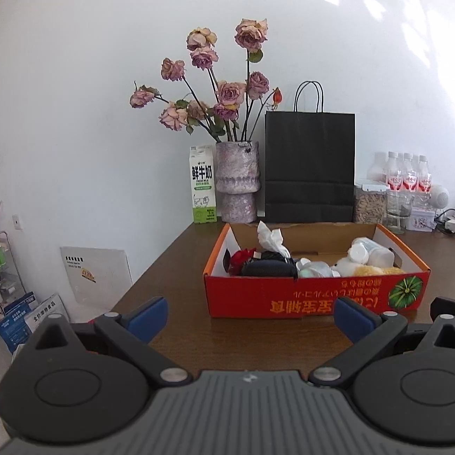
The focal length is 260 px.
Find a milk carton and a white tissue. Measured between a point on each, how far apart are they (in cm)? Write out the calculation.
Milk carton: pixel (203, 186), depth ~ 75.7 cm
White tissue: pixel (271, 240), depth ~ 41.2 cm
Gap in the image plane ~ 23.1 cm
Depth gap = 75.7 - 41.2 = 34.5 cm
Straight-line distance = sqrt(gap in the image plane**2 + depth gap**2) = sqrt(23.1**2 + 34.5**2) = 41.5 cm
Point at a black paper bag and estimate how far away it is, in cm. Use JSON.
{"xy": [309, 168], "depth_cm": 69.4}
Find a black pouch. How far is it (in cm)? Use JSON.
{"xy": [269, 270], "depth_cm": 33.1}
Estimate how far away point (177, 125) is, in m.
0.59
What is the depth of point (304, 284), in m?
0.32
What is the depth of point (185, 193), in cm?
87.1
